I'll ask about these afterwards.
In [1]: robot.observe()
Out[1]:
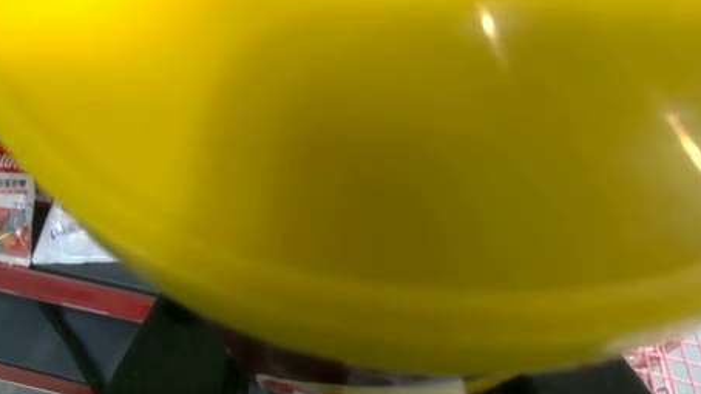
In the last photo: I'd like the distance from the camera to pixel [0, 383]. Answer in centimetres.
About 96.3 centimeters.

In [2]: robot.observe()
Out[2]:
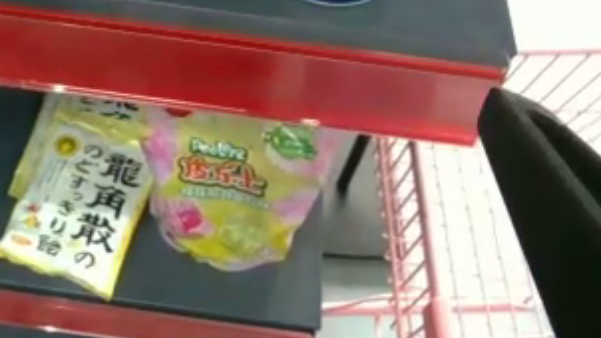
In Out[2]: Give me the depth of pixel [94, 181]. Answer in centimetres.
About 65.5 centimeters.

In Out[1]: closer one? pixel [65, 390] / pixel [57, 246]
Pixel [57, 246].

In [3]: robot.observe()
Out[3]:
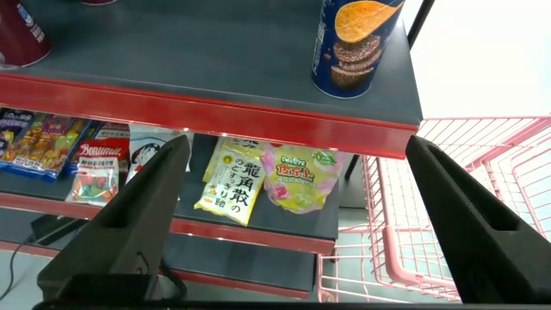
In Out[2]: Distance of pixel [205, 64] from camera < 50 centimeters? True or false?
True.

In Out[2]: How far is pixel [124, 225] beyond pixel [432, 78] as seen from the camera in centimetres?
About 33.8 centimeters.

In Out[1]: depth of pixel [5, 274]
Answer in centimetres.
About 61.6 centimeters.

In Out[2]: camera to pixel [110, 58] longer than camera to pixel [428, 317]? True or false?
False.

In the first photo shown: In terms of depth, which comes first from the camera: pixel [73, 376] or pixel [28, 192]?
Pixel [28, 192].

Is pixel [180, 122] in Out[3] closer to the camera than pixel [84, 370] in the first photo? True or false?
True.

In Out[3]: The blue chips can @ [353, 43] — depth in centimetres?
About 24.0 centimeters.

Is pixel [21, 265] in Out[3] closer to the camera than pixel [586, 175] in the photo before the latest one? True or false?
False.

